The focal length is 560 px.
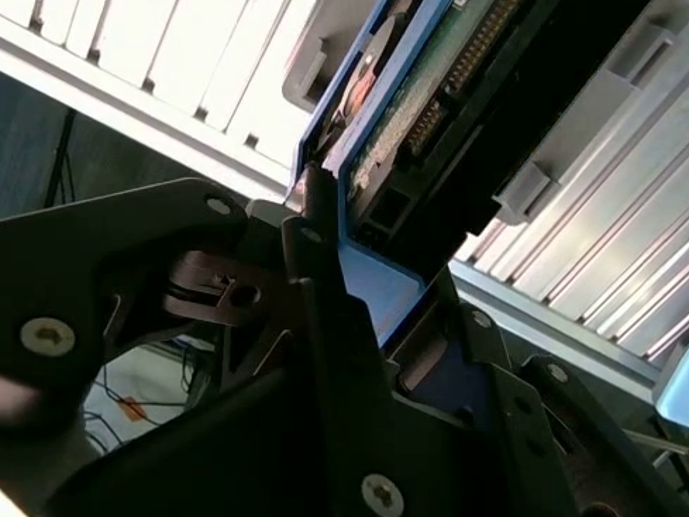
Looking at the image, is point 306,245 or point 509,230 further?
point 509,230

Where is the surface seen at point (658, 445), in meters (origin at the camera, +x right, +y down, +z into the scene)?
(0.857, 0.512, 1.528)

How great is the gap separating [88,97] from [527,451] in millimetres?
392

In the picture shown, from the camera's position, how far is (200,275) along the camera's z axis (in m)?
0.104

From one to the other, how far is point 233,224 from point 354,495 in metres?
0.058

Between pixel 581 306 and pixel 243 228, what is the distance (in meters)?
0.433

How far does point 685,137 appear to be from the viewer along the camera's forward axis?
40.5 cm

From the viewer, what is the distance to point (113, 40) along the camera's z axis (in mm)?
368

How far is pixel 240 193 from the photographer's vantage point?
1.394 feet

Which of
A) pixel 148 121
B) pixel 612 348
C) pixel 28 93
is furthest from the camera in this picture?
pixel 28 93

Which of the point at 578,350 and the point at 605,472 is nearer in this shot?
the point at 605,472

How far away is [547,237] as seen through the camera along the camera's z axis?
0.446 meters

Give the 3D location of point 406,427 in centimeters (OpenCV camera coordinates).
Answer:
(0.9, 2.6, 8.4)

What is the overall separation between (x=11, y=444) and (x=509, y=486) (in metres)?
0.065

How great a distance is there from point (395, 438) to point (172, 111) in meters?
0.367

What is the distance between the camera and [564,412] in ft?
0.378

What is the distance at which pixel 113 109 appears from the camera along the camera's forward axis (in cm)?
39.0

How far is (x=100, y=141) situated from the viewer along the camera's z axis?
124.7 centimetres

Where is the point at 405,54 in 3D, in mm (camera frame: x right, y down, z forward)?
(15, -52, 142)

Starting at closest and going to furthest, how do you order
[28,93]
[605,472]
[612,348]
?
[605,472], [612,348], [28,93]

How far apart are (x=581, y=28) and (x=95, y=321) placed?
0.102 m

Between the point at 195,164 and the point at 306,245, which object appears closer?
the point at 306,245

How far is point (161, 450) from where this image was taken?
0.063 metres
